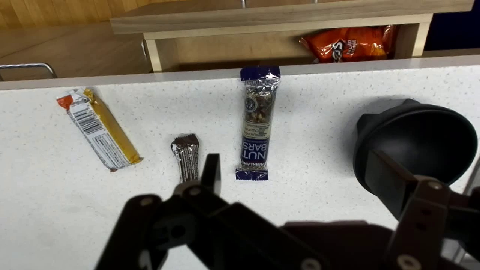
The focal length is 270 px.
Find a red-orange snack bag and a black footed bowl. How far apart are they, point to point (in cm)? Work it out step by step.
Red-orange snack bag: at (352, 44), depth ~ 38.9 cm
Black footed bowl: at (431, 135), depth ~ 30.8 cm
Difference in the image plane ~ 14.0 cm
Depth difference = 38.9 - 30.8 = 8.1 cm
Straight-line distance = sqrt(difference in the image plane**2 + depth difference**2) = sqrt(14.0**2 + 8.1**2) = 16.2 cm
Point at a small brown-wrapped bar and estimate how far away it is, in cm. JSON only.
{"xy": [187, 157], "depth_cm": 35.8}
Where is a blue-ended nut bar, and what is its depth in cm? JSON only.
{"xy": [257, 123], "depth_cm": 33.4}
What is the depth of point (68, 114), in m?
0.34
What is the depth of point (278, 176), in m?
0.40
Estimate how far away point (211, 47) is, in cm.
46.1
